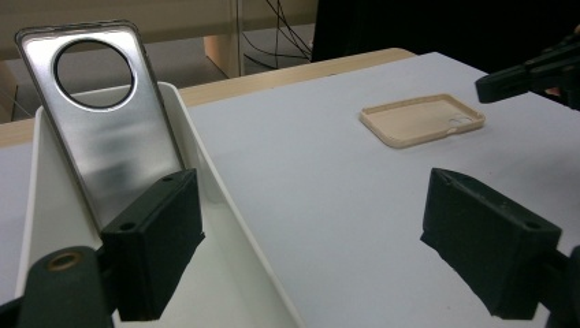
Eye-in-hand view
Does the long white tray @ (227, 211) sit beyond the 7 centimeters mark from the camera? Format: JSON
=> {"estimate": true}
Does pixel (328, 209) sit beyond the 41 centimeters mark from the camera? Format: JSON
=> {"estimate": false}
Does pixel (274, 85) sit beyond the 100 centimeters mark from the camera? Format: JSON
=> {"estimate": false}
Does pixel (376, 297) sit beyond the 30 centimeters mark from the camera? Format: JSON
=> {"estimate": false}
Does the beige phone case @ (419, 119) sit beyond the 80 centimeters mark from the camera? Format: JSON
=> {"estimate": false}
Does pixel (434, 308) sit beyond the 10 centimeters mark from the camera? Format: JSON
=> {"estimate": true}
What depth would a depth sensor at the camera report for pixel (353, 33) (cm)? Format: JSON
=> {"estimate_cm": 143.9}
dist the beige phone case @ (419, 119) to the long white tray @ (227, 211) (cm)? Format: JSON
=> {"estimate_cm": 34.1}
